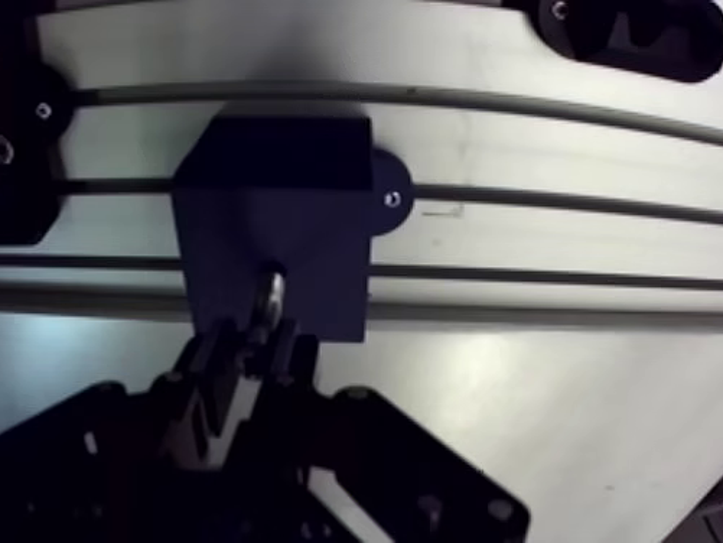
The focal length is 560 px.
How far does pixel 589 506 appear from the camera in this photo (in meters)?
0.453

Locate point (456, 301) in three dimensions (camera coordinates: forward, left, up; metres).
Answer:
(0.318, -0.055, -0.017)

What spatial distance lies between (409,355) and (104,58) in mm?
237

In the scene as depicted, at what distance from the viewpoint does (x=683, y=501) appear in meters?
0.465

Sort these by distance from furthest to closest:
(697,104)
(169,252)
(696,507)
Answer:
(696,507) > (169,252) > (697,104)

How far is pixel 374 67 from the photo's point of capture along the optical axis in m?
0.234

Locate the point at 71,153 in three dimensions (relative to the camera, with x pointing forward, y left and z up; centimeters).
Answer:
(25.5, 15.0, 6.2)

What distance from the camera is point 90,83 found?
23.3 centimetres

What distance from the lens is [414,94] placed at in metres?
0.249

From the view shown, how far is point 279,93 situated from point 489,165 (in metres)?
0.107

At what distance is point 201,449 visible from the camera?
0.437 ft

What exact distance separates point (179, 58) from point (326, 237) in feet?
0.367

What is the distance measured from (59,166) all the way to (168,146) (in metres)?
0.065

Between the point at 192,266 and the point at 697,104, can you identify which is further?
the point at 697,104

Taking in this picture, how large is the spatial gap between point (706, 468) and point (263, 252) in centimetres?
46.9

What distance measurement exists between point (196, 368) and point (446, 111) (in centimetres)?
16.8

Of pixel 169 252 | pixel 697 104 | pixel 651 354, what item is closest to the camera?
pixel 697 104

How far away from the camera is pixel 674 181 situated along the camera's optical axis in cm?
26.6

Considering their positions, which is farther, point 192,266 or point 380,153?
point 380,153

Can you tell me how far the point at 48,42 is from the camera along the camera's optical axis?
218mm

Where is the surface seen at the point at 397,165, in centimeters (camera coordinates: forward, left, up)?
(25.8, -1.7, 5.0)

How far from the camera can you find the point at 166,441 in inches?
4.27

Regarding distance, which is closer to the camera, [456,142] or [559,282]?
[456,142]
